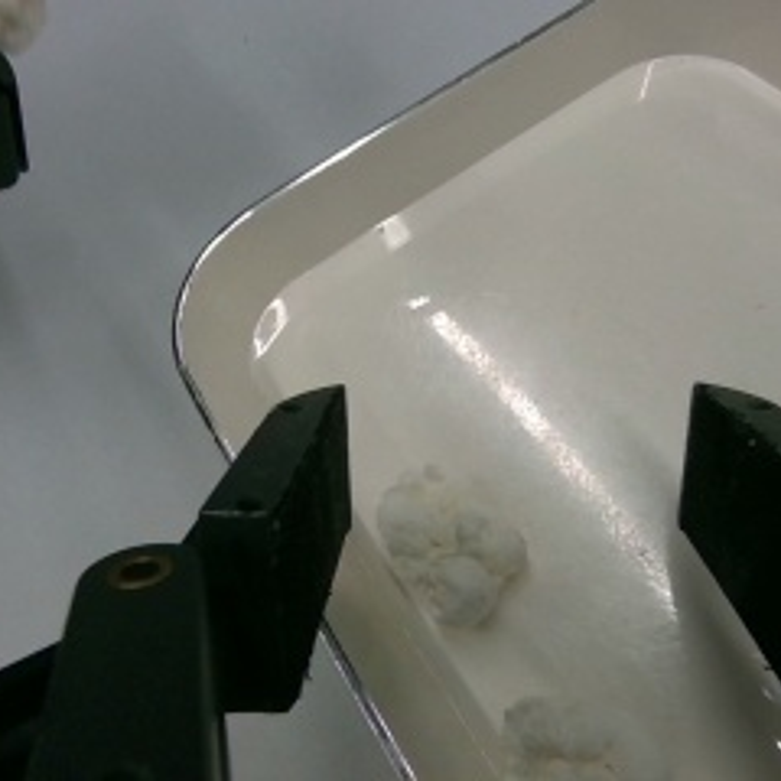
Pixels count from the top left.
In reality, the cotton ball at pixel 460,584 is 1.1 centimetres wide.
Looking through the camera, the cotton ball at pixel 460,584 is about 11.0 centimetres away.
